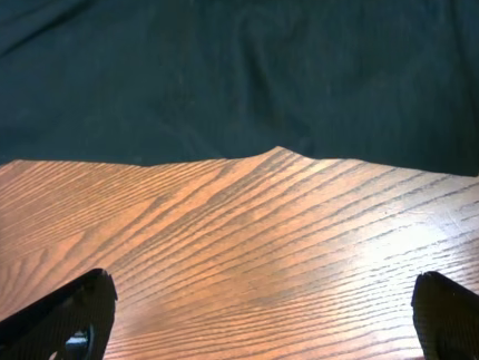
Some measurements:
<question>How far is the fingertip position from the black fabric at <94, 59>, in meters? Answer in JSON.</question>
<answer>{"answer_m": 0.272}</answer>
